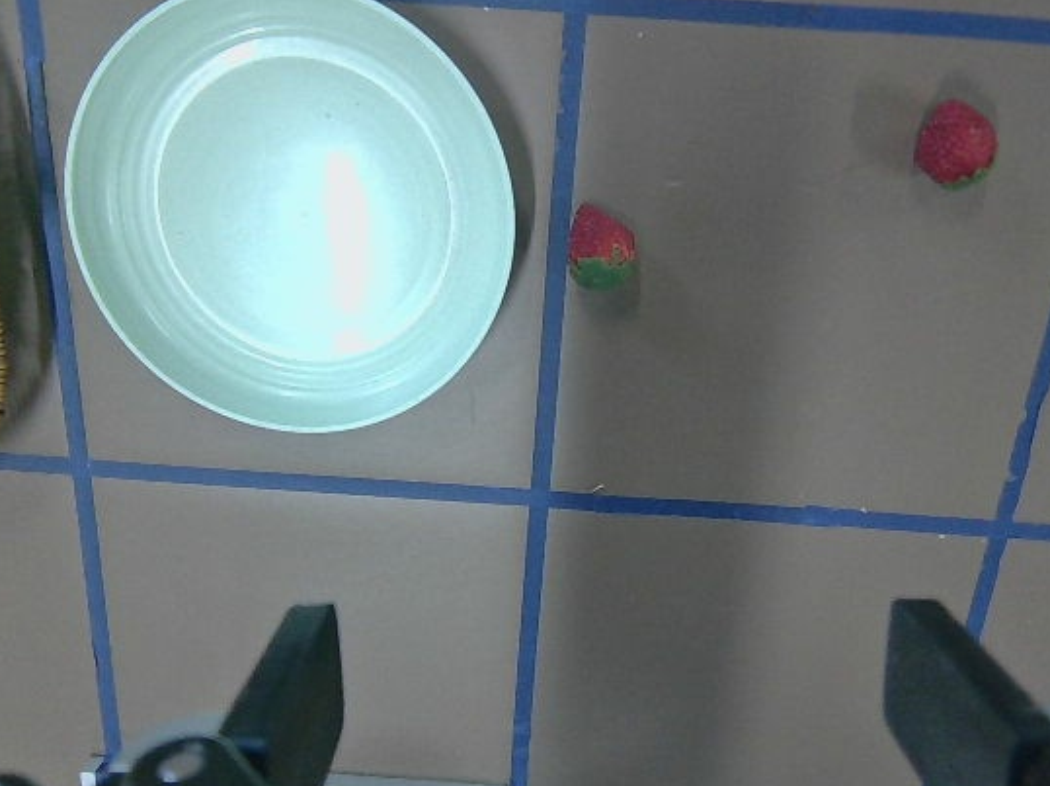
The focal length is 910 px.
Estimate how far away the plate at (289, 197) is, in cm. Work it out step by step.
Actual span ≈ 19.5 cm
Edges: (65, 202), (512, 202)
Span in pixels = 512 - 65 = 447 px
Depth = focal length · actual span / span in pixels = 910 · 19.5 / 447 = 39.7 cm
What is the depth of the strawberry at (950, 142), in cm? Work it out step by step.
Actual span ≈ 3.2 cm
Edges: (923, 125), (989, 166)
Span in pixels = √((989 - 923)² + (166 - 125)²) = 78 px
Depth = focal length · actual span / span in pixels = 910 · 3.2 / 78 = 37.3 cm
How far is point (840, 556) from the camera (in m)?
0.475
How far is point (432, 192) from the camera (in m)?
0.408
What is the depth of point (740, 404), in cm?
44.7
